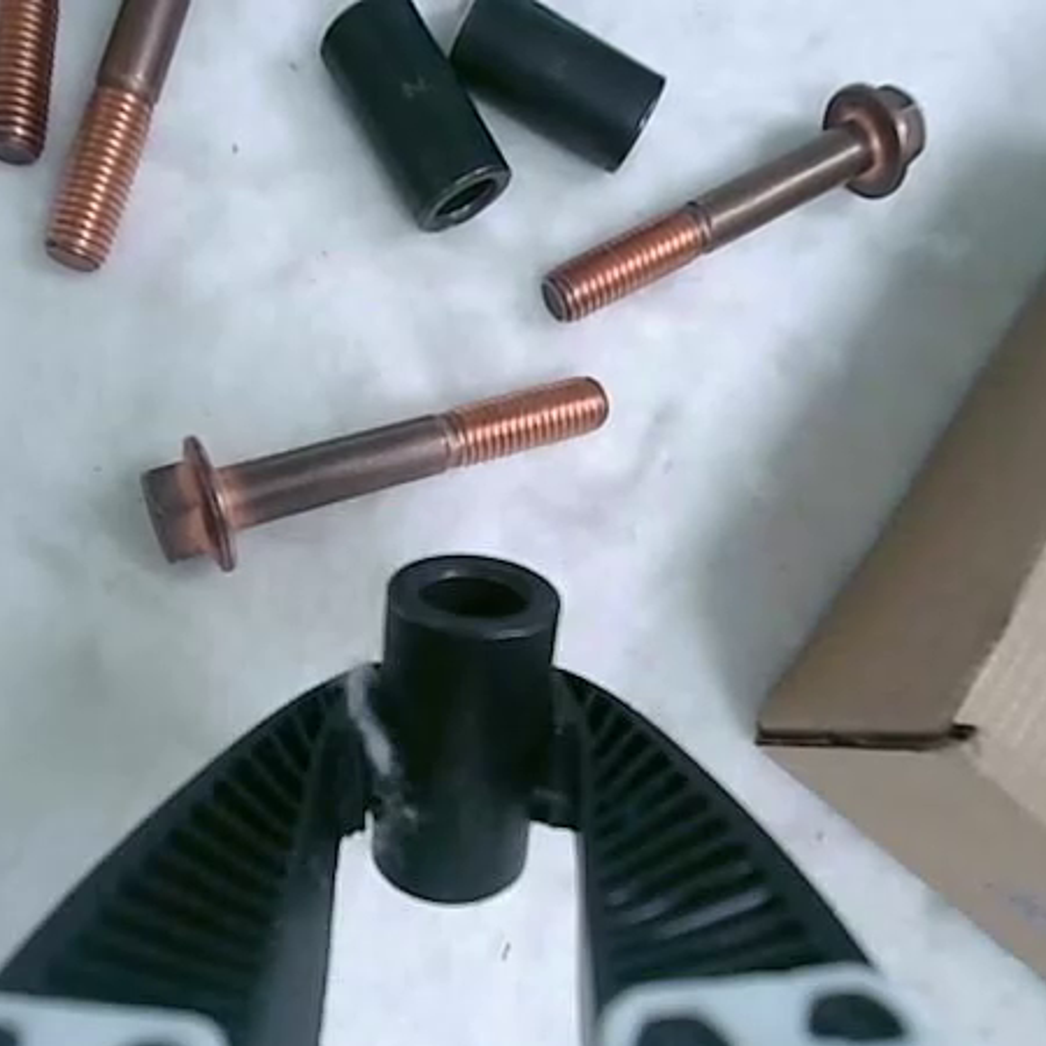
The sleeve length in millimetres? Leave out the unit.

41

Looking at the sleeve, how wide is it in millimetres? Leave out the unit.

23

